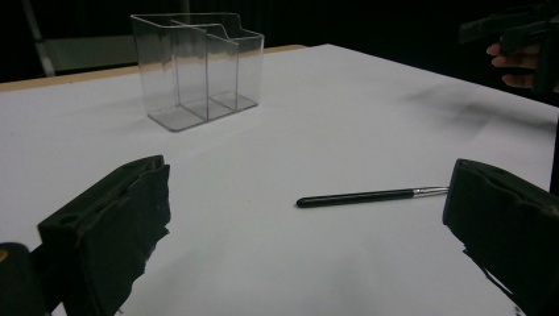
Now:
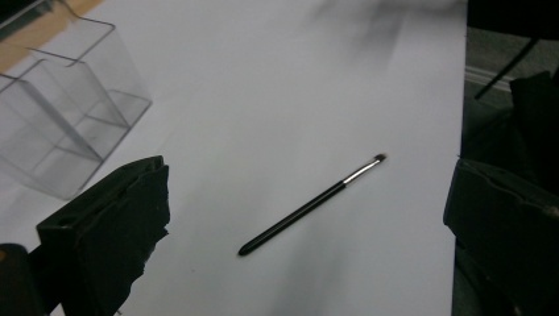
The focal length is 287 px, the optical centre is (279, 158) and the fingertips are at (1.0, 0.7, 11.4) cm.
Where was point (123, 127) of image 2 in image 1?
[230, 109]
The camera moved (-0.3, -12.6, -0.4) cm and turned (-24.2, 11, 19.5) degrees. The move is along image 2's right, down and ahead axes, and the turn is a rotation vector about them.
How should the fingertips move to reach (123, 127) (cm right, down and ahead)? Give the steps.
Match in image 1: (230, 109)
Lens distortion: small
Without the rotation = (230, 109) rotated by (24.2, -11, -19.5) degrees = (115, -4)
Parallax in y = -4 - 127 = -131 px
Pixels from centre = -4 - 158 = -162 px
Depth = (focal length * move down - pixels from centre * move ahead) / parallax = (287 * (-12.6) - (-162) * (-0.4)) / (-131) = (-3616.2 - 64.8) / (-131) = -3681 / (-131) = 28.1 cm
Right of the camera = (x - centre x) * depth / focal length = (123 - 279) * 28.1 / 287 = -15.3 cm
Down from the camera = (y - centre y) * depth / focal length = (127 - 158) * 28.1 / 287 = -3.0 cm
Offset = (right, down, depth) - fingertips = (-15.3, -3.0, 28.1) - (1.0, 0.7, 11.4) = (-16.3, -3.7, 16.7) cm
Between the fingers? no
